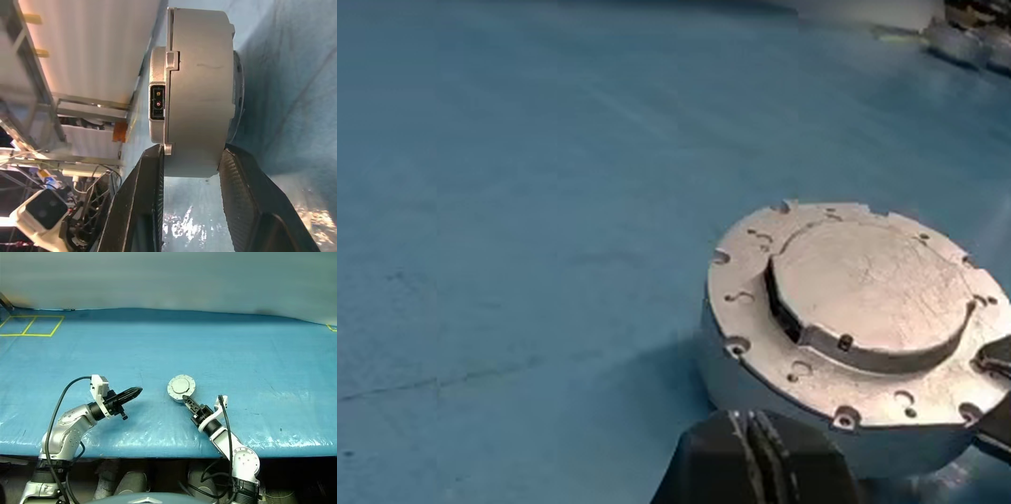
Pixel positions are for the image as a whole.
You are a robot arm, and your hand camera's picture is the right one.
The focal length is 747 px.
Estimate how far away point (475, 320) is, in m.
0.22
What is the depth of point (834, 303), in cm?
20.1
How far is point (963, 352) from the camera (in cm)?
20.4
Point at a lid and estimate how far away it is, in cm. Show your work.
Position in the image: (864, 292)
Opposite edges: (710, 262), (998, 402)
Apparent size = √((998 - 710)² + (402 - 262)²) = 320 px
True size ≈ 8.8 cm
Depth = focal length · true size / apparent size = 747 · 8.8 / 320 = 20.5 cm
